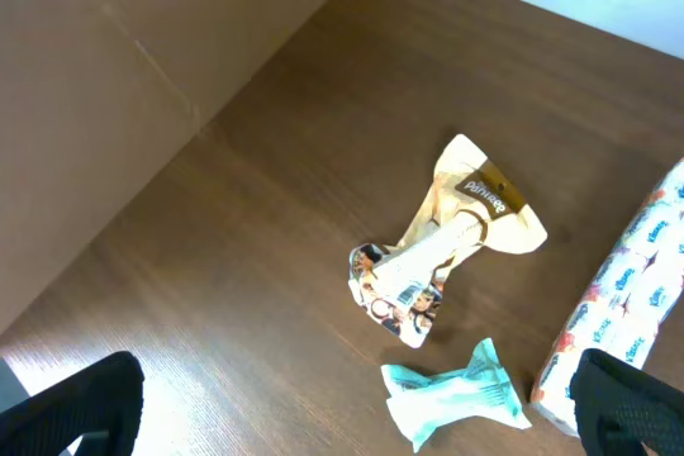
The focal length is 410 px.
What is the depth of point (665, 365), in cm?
38.6
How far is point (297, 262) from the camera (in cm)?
48.9
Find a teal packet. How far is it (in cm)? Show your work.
Location: (471, 392)
Edges: (390, 413), (509, 382)
Span in the image = √((509 − 390)² + (413 − 382)²) = 123 px
True span ≈ 11.4 cm
Distance from the camera = focal length × true span / span in the image = 410 × 11.4 / 123 = 38.0 cm
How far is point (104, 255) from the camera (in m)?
0.54
